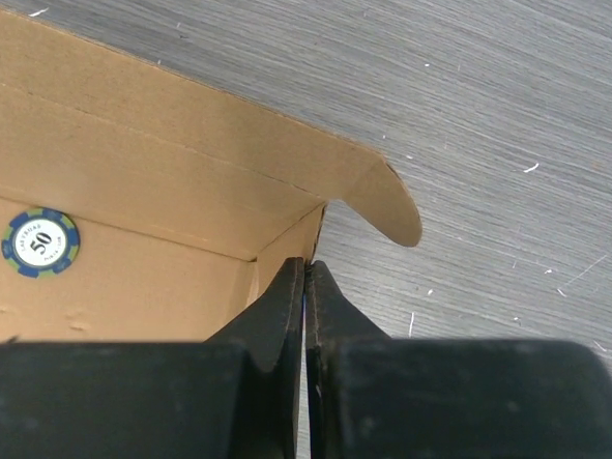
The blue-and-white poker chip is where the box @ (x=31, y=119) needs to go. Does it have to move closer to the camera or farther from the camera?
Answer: Farther
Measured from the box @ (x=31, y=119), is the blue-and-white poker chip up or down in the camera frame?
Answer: Down
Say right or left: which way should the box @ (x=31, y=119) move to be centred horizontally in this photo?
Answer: Right
